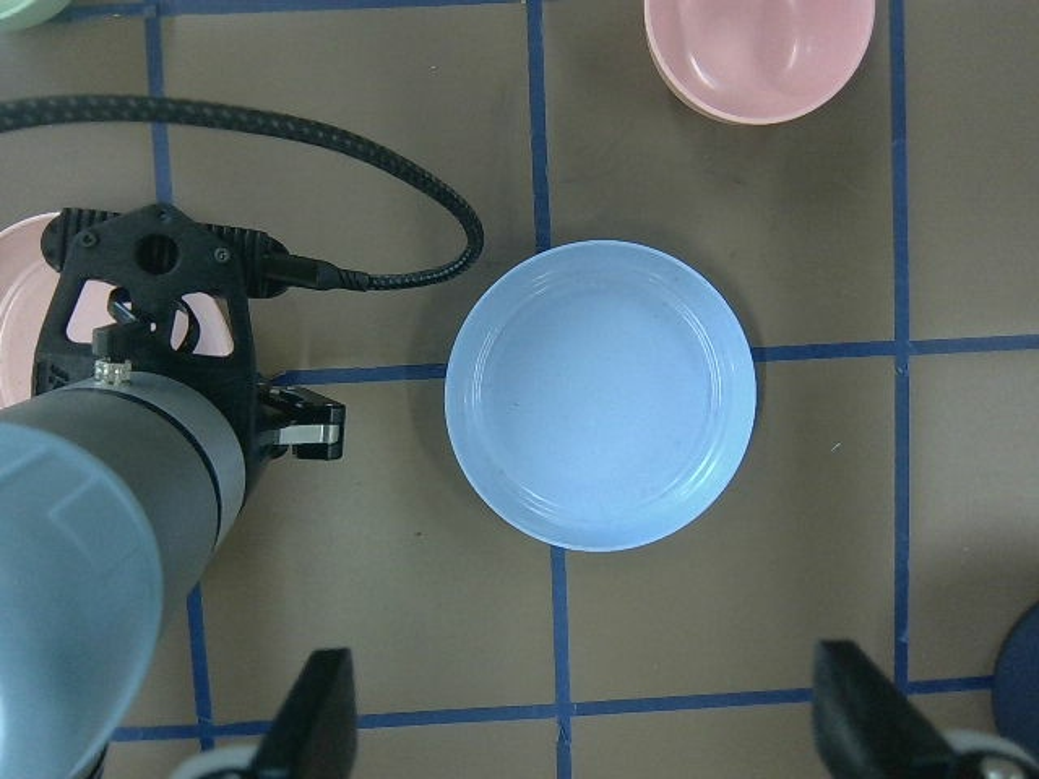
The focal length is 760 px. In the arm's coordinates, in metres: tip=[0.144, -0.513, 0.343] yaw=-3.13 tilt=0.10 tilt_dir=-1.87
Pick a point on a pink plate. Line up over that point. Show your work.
Pink plate: pixel (744, 60)
Going straight down, the gripper lands at: (528, 468)
Error right in the image: about 0.144 m
Error up in the image: about 0.260 m
Image right, in the arm's axes = (cos(yaw), sin(yaw)) = (cos(-3.13), sin(-3.13)) = (-1.000, -0.012)
Image up, in the arm's axes = (-sin(yaw), cos(yaw)) = (0.012, -1.000)
Move = error right * image right + error up * image up = 0.144 * (-1.000, -0.012) + 0.260 * (0.012, -1.000) = (-0.141, -0.262) m
Target = tip + move = (0.144, -0.513) + (-0.141, -0.262) = (0.003, -0.775) m
Distance to move = sqrt((-0.141)^2 + (-0.262)^2) = 0.298 m
Lined up to begin with (within 0.02 m)? 0.298 >= 0.02, so no
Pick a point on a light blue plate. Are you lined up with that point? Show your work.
Light blue plate: pixel (601, 398)
Going straight down, the gripper lands at: (528, 468)
Error right in the image: about 0.050 m
Error up in the image: about 0.045 m
Image right, in the arm's axes = (cos(yaw), sin(yaw)) = (cos(-3.13), sin(-3.13)) = (-1.000, -0.012)
Image up, in the arm's axes = (-sin(yaw), cos(yaw)) = (0.012, -1.000)
Move = error right * image right + error up * image up = 0.050 * (-1.000, -0.012) + 0.045 * (0.012, -1.000) = (-0.049, -0.046) m
Target = tip + move = (0.144, -0.513) + (-0.049, -0.046) = (0.095, -0.559) m
Distance to move = sqrt((-0.049)^2 + (-0.046)^2) = 0.067 m
Lined up (within 0.02 m)? 0.067 >= 0.02, so no
